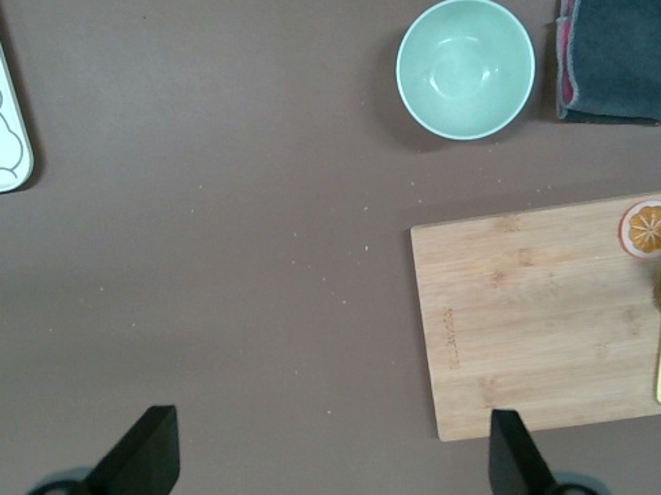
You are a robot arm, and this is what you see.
Operator: The cutting board seen at column 539, row 309, left of the hand or right of it?
Robot: right
Operator: The green bowl seen at column 467, row 59 is to the right of the end effector, true? Answer yes or no.
Robot: yes
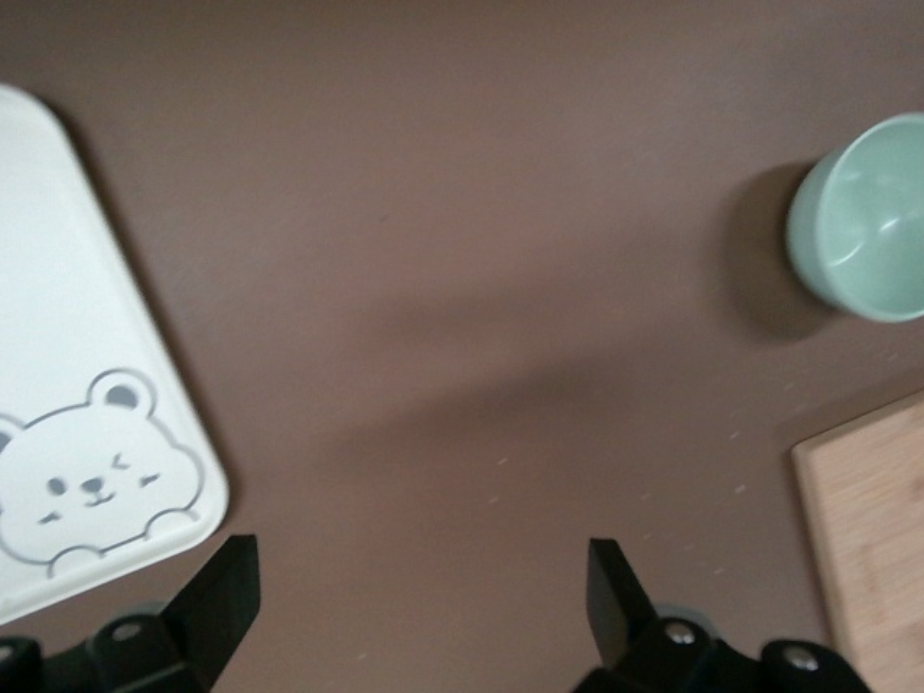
Operator: The cutting board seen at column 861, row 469, left of the hand or right of it?
Robot: right
Operator: The green bowl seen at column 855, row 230 is to the right of the end effector, true? Answer yes or no.
Robot: yes
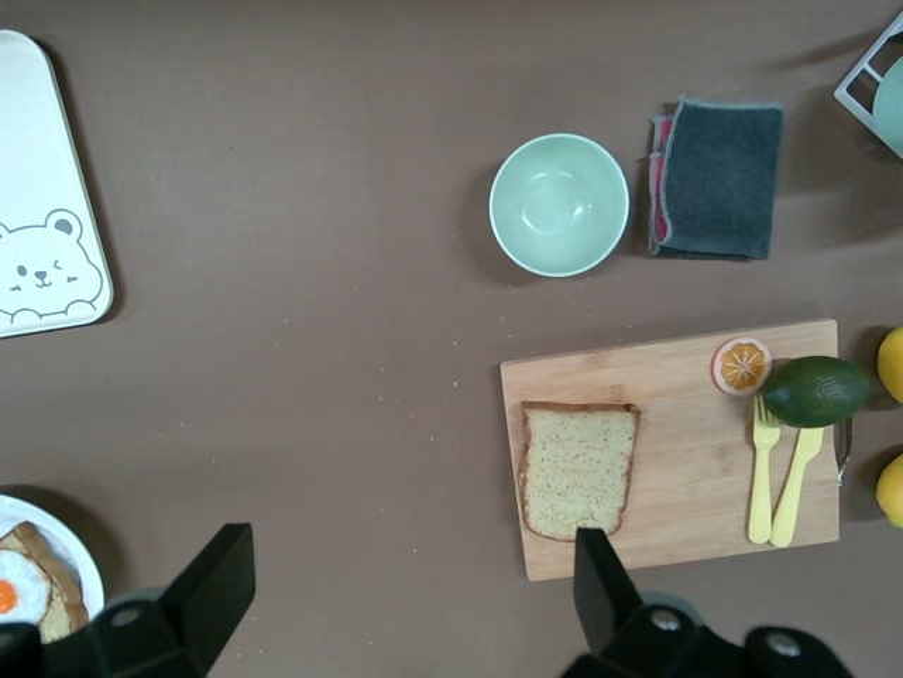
Operator: The slice seen at column 579, row 445, left of the hand or right of it?
Robot: right
Operator: The green bowl seen at column 559, row 198 is to the right of the end effector, true? Answer yes or no.
Robot: yes
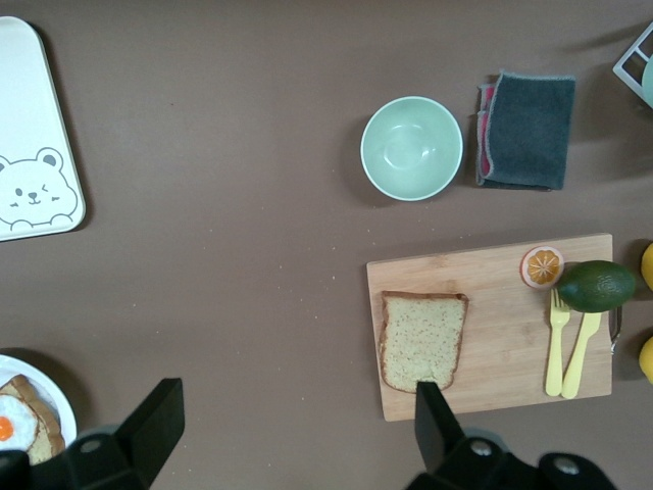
Operator: The green bowl seen at column 411, row 145, left of the hand or right of it?
Robot: right
Operator: The slice seen at column 420, row 341 is to the right of the end effector, true? Answer yes or no.
Robot: yes
